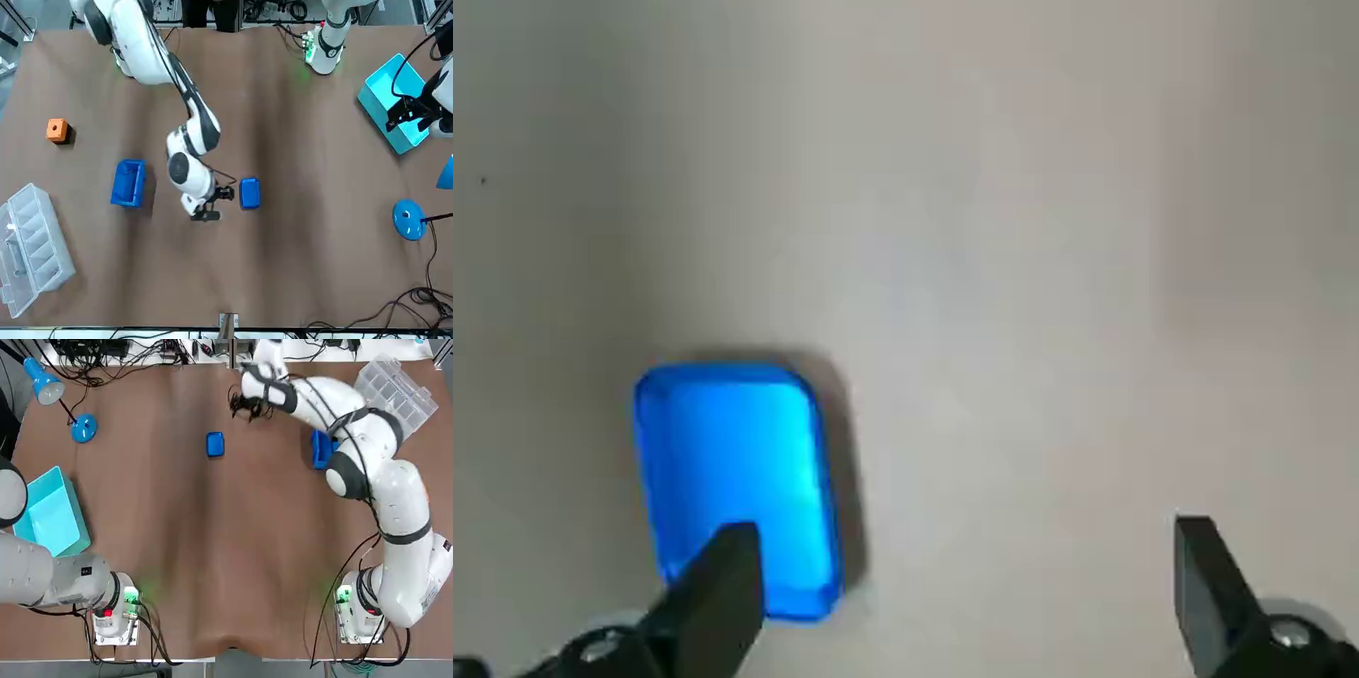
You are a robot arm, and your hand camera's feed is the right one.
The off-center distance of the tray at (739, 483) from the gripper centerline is 11 cm left.
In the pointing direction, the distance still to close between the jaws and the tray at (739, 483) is 14 cm.
